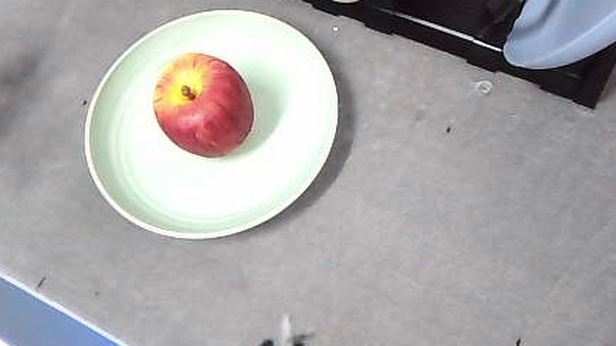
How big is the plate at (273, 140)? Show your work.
Real size ≈ 19.7 cm
Edge pixels: (85, 125), (336, 125)
Size in pixels = 336 − 85 = 251 px
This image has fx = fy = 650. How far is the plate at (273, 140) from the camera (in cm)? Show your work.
Depth = focal length × real size / size in pixels = 650 × 19.7 / 251 = 51.0 cm
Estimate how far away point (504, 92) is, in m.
0.495
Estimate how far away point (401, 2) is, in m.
0.523
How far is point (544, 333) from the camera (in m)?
0.427
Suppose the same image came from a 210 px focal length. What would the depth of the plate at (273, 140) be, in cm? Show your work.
Depth = focal length × real size / size in pixels = 210 × 19.7 / 251 = 16.5 cm
